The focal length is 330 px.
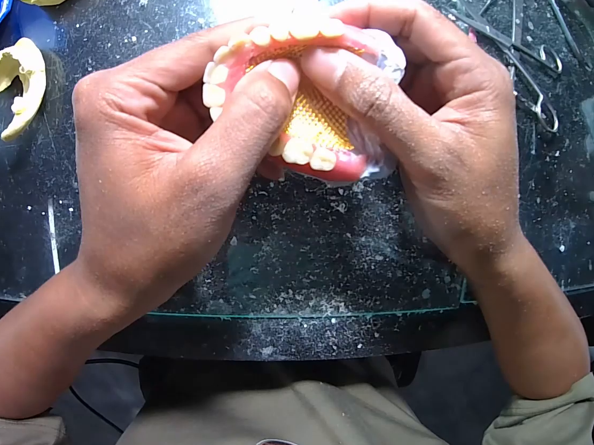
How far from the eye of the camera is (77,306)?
108 millimetres

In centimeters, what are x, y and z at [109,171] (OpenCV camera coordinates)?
(-5.5, -1.6, 8.5)

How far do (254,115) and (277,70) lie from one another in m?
0.027

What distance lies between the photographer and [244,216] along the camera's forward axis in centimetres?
18.7

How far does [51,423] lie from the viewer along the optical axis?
158 mm

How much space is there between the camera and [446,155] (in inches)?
4.05

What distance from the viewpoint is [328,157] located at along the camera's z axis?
0.116m

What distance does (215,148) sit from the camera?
0.291ft

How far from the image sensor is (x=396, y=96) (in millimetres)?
103

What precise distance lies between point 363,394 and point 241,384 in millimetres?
114

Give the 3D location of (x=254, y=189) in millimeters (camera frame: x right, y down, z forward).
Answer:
(-24, -19, 185)

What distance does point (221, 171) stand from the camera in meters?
0.089

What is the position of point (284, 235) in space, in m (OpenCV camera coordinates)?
(-0.007, 0.007, 0.191)

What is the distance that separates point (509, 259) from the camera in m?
0.130

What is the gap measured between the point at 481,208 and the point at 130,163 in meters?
0.122
